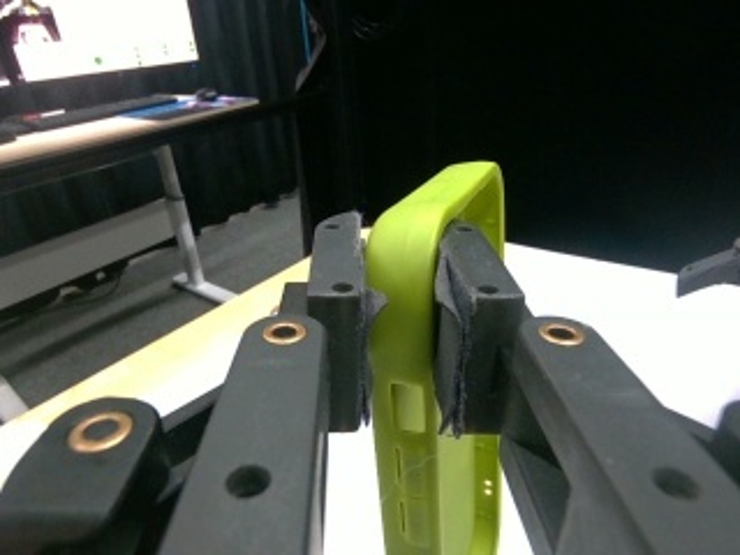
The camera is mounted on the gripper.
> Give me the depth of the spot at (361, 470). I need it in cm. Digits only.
34.9
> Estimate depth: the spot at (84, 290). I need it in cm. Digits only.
207.5
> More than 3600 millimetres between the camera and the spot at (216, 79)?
nope
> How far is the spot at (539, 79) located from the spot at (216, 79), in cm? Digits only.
167.5
